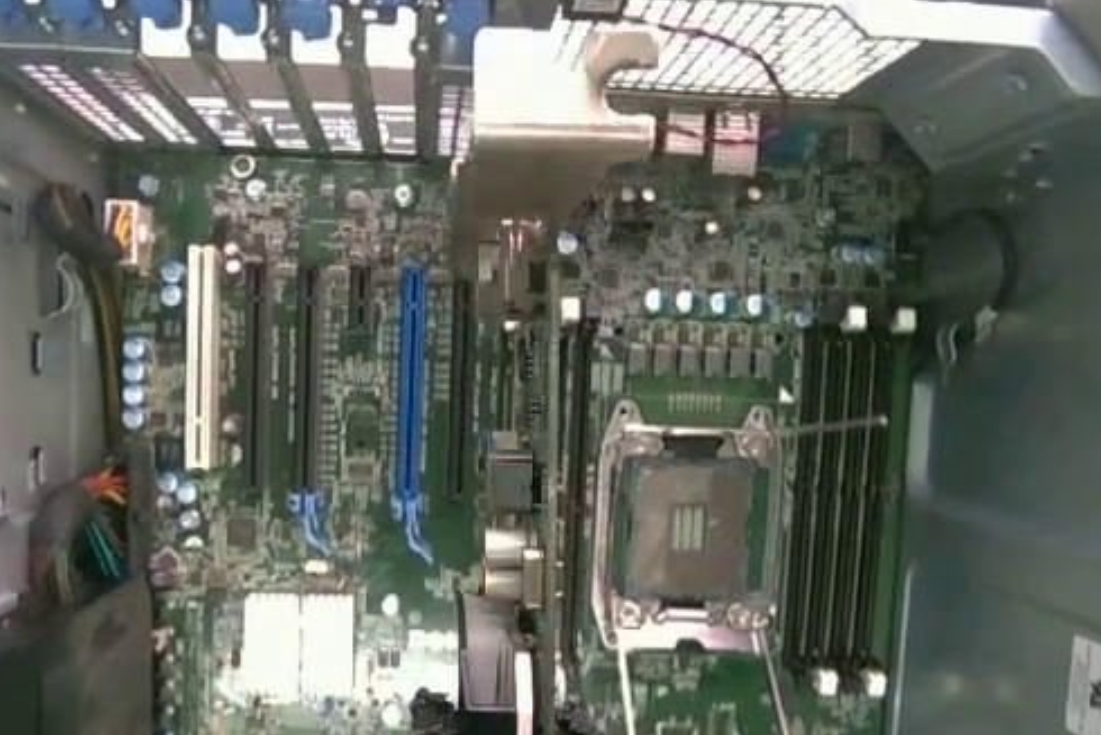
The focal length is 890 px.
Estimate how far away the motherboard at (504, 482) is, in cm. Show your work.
Physical size ~ 30.2 cm
Opposite edges: (158, 492), (897, 471)
Size in pixels = sqrt((897 - 158)**2 + (492 - 471)**2) = 739 px
Distance = focal length * physical size / size in pixels = 890 * 30.2 / 739 = 36.4 cm
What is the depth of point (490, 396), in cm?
35.7
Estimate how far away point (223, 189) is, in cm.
34.8
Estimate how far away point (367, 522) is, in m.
0.359
